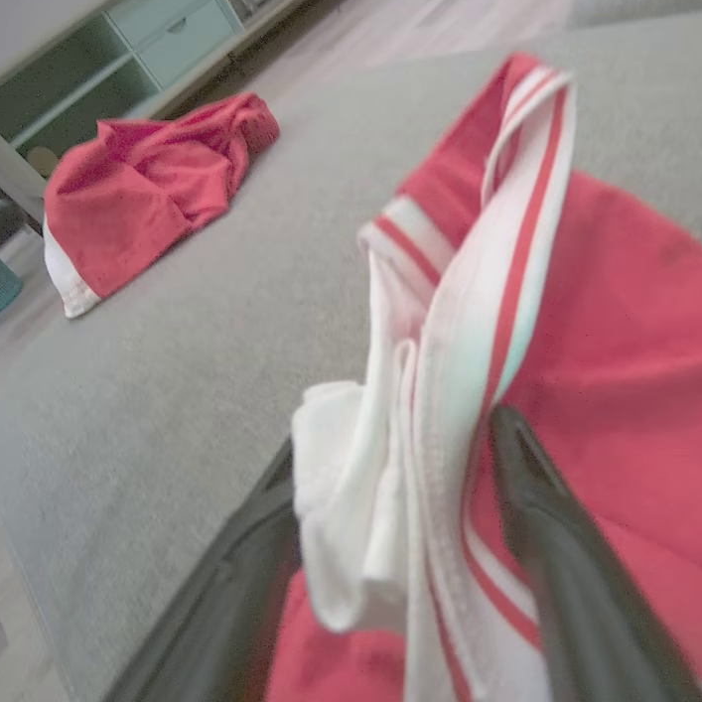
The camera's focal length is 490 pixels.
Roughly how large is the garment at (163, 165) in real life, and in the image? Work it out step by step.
Physical size ≈ 20.3 cm
Edge pixels: (46, 251), (258, 97)
Size in the image = √((258 − 46)² + (251 − 97)²) = 262 px
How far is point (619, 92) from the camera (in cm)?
22.9
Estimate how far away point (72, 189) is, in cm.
33.1
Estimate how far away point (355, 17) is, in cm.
201.9
